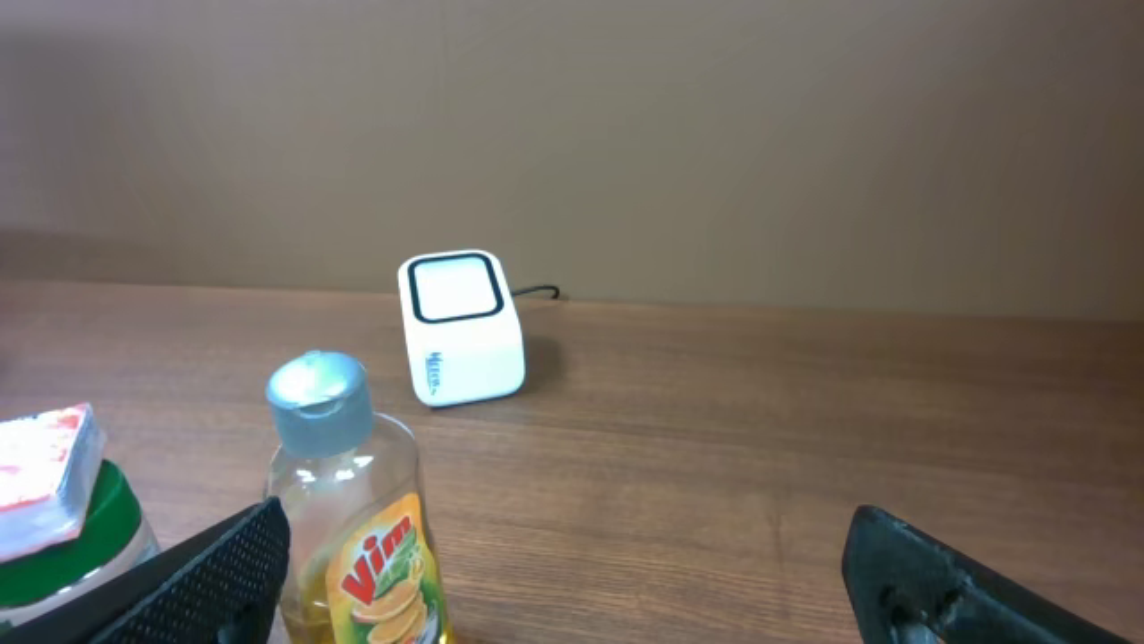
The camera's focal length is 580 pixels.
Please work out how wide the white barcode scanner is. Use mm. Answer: Best guess: 87 mm.
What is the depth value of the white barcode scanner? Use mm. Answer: The depth is 464 mm.
